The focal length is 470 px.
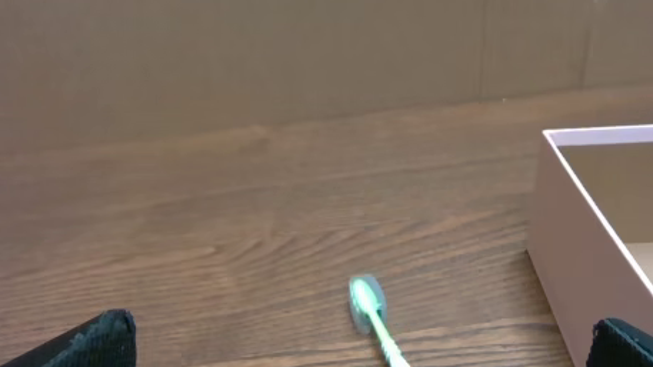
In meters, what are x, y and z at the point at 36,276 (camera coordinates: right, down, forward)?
(-0.239, 0.077, 0.406)

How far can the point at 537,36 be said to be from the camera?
1.875ft

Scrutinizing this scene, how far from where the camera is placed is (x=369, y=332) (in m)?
0.307

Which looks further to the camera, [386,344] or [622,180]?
[622,180]

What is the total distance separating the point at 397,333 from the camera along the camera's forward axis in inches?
12.04

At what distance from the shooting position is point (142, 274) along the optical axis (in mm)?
390

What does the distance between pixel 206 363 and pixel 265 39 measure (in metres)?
0.383

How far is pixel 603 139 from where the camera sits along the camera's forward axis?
0.285m

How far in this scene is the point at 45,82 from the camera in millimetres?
578

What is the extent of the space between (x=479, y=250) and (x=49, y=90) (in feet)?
1.746

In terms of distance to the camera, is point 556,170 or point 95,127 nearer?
point 556,170

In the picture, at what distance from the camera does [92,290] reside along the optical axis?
38.1 cm

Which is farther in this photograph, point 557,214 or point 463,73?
point 463,73

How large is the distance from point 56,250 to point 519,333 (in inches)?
15.39

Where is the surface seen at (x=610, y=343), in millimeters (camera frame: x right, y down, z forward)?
(54, 31, 85)

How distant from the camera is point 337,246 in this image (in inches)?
15.36

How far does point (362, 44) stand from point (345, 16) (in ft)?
0.133

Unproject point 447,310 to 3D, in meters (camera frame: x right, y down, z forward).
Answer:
(0.084, 0.088, 0.316)

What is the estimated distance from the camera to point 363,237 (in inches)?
15.56

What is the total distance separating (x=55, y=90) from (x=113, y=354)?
23.09 inches

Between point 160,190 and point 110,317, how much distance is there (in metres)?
0.432

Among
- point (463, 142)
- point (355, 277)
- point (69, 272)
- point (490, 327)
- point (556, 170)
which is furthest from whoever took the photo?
point (463, 142)

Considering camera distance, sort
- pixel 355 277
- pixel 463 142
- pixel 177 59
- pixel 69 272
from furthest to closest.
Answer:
1. pixel 177 59
2. pixel 463 142
3. pixel 69 272
4. pixel 355 277
